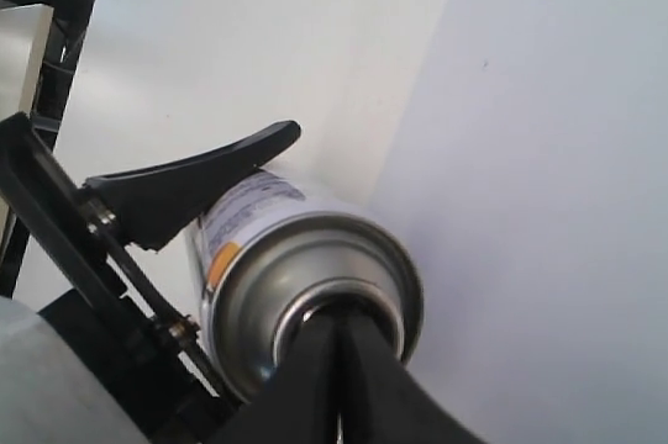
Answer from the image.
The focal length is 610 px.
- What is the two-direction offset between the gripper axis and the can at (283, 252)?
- left by 0.012 m and up by 0.020 m
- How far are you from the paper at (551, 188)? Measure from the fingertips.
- 0.132 m
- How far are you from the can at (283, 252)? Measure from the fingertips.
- 0.036 m
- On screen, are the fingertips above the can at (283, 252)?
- no
